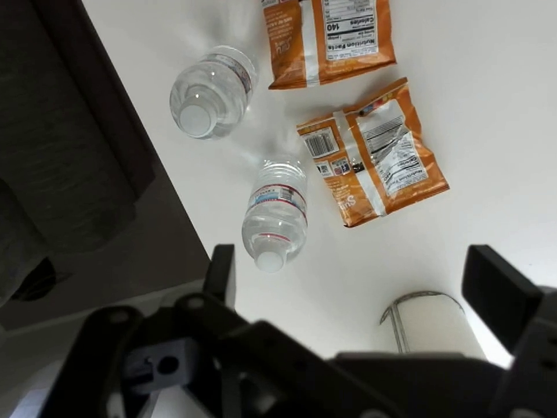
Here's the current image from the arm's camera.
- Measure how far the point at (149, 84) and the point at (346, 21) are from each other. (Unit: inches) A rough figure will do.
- 9in
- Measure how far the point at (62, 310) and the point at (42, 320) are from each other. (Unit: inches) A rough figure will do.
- 5in
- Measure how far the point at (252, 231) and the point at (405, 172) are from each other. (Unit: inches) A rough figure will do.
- 9in
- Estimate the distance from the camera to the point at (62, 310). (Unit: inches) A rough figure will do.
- 66in
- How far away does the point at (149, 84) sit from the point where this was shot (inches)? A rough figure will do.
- 20in
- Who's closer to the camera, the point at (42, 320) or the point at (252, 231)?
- the point at (252, 231)
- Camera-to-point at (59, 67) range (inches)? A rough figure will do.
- 35in
